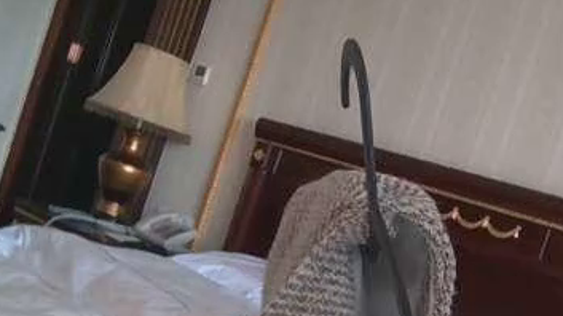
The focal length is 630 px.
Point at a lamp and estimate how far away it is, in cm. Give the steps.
Pixel: (144, 96)
Edges: (97, 168), (186, 63)
Apparent span = sqrt((186 - 97)^2 + (168 - 63)^2) = 138 px
True span: about 56.1 cm
Depth = focal length * true span / apparent span = 630 * 56.1 / 138 = 256.1 cm
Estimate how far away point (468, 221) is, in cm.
202.4
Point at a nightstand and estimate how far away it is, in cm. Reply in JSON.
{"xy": [27, 213], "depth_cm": 232.8}
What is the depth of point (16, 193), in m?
3.434
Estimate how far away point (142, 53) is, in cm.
251.3
